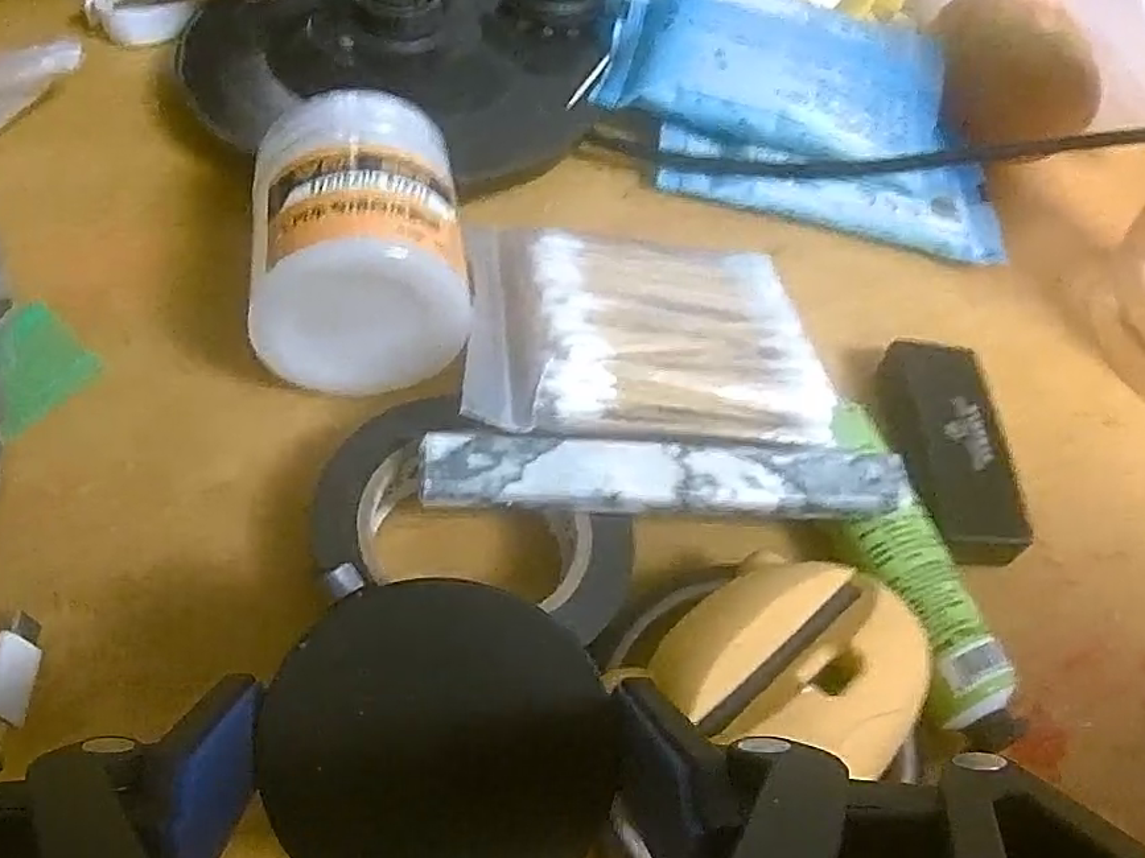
**In the real world, how wide is the white jar? Measure in inches.**
Maybe 1.8 inches.

**How long is the white jar, measured along its longest visible side? Measure in inches.**
That's around 2.9 inches.

**Find the distance between the black disc seen at x=436, y=730 and the yellow case seen at x=793, y=664. Measure in inches.**
About 3.0 inches.

**Need depth of the tape roll from the camera. Measure in inches.**
Around 8.0 inches.

